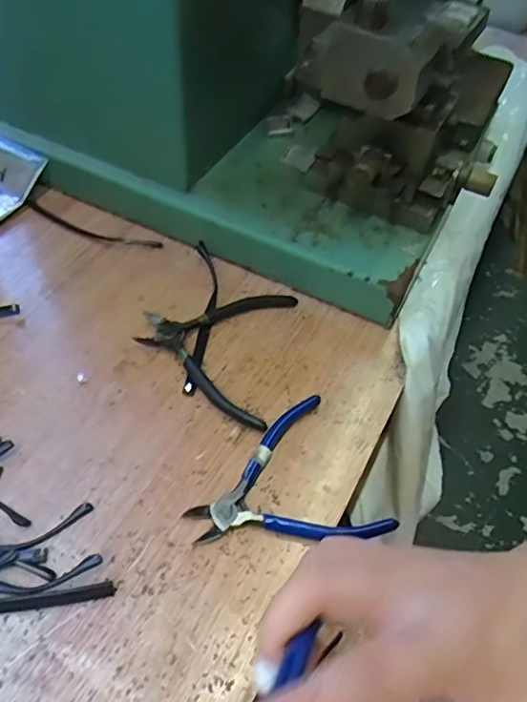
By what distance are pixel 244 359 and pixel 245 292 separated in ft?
0.239

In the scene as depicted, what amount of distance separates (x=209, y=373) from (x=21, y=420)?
13.1cm

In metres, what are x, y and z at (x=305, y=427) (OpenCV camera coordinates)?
(0.030, 0.054, 0.384)

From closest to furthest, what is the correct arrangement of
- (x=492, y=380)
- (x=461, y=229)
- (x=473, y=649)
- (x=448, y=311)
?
(x=473, y=649) < (x=448, y=311) < (x=461, y=229) < (x=492, y=380)

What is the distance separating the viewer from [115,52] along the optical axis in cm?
39.0

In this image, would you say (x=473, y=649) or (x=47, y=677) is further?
(x=47, y=677)

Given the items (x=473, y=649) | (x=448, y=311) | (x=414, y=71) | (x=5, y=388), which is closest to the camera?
(x=473, y=649)

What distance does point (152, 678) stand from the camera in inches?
11.30

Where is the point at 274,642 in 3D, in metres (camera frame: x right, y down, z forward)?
(0.004, 0.102, 0.193)

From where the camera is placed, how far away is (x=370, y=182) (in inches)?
17.11

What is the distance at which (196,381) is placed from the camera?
1.274ft

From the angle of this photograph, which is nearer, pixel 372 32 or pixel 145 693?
pixel 145 693

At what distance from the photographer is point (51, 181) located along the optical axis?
512mm

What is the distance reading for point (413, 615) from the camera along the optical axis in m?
0.188

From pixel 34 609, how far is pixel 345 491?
19.4cm

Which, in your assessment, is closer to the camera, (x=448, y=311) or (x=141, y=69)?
(x=141, y=69)

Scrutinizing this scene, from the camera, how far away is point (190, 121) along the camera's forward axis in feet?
1.386

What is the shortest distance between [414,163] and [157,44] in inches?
7.91

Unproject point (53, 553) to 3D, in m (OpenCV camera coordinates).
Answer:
(-0.122, 0.118, 0.321)

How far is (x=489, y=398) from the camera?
4.376ft

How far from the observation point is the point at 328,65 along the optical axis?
0.364 meters

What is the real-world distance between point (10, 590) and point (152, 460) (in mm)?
107

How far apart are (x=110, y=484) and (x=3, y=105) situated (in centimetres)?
35.2
